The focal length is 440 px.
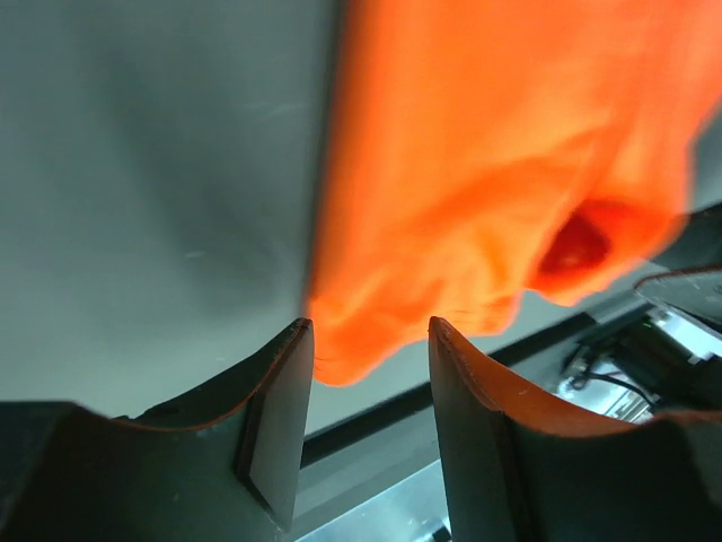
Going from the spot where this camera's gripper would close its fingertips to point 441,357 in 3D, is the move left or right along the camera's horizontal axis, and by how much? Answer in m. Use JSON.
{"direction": "right", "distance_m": 0.019}

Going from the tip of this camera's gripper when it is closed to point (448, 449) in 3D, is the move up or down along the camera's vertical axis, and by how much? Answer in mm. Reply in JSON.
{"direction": "down", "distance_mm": 26}

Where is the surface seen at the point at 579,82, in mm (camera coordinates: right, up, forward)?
(71, 63, 147)

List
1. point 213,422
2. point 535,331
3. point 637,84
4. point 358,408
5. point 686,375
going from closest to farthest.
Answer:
point 213,422
point 637,84
point 358,408
point 535,331
point 686,375

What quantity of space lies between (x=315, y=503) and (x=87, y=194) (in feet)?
0.920

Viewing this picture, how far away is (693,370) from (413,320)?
0.380 m

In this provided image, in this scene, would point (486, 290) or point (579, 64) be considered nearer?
point (579, 64)

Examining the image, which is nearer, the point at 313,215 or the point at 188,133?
the point at 188,133

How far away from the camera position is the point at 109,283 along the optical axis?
11.6 cm

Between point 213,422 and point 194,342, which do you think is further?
point 194,342

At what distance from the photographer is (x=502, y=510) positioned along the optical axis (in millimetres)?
67

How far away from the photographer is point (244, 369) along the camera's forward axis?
98 millimetres

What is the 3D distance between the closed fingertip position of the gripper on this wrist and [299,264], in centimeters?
3.2

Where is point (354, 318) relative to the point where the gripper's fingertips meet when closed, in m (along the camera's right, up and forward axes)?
(-0.006, 0.001, 0.023)

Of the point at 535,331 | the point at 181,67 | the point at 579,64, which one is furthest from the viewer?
the point at 535,331

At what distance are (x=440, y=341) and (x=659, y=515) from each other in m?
0.088

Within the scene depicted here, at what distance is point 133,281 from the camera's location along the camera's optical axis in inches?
4.70

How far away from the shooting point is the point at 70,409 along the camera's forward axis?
0.037 m

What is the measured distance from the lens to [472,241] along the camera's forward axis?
0.176 m

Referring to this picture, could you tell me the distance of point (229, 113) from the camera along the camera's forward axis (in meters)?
0.103

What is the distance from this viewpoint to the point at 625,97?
16.3cm

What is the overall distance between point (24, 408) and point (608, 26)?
171mm

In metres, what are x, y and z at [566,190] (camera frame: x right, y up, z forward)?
(0.080, 0.033, 0.175)

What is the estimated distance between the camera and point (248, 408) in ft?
0.251

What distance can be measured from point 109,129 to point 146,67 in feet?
0.050

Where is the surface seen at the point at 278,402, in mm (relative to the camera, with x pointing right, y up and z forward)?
(-19, -28, 95)

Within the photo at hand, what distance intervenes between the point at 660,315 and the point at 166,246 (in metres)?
0.537
